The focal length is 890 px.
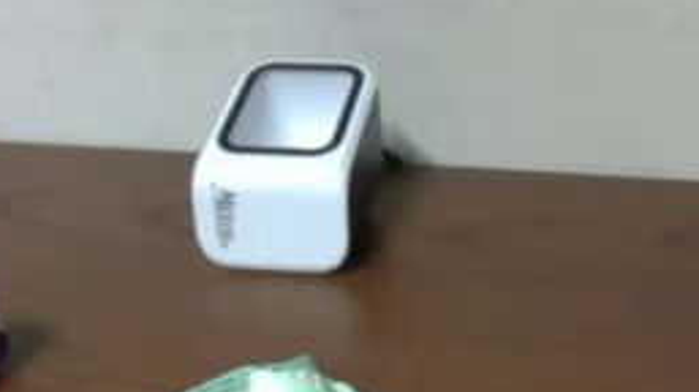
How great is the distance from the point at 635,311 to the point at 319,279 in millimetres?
176

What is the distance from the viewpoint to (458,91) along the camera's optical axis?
0.605m

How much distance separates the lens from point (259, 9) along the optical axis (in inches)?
24.89

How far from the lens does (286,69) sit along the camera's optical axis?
1.836 feet

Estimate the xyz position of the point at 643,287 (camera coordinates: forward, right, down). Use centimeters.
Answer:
(45.8, 15.9, 4.8)

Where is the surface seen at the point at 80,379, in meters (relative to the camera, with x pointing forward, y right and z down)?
(0.439, -0.124, 0.087)

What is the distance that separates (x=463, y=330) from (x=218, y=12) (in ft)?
1.027

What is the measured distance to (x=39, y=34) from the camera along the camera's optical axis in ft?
2.295

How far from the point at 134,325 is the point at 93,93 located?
0.908 feet

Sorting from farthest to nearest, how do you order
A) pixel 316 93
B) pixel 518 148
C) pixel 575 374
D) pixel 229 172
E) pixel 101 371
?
pixel 518 148, pixel 316 93, pixel 229 172, pixel 101 371, pixel 575 374

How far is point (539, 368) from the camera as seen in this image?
0.402m

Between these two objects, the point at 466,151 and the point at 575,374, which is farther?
the point at 466,151

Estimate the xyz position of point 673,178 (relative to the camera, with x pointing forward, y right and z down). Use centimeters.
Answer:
(57.9, 22.0, -1.4)

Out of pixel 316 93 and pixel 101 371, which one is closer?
pixel 101 371

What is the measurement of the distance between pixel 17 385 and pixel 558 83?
0.360 m

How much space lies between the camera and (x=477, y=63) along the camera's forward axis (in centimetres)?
59.3

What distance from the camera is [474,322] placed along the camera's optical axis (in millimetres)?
445

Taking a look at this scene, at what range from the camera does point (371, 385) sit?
16.00 inches

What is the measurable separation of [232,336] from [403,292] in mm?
91

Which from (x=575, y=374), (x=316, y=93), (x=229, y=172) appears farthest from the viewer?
(x=316, y=93)

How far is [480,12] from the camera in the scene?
579 millimetres

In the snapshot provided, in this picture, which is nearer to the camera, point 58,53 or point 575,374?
point 575,374

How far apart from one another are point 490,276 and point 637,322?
9.0 centimetres
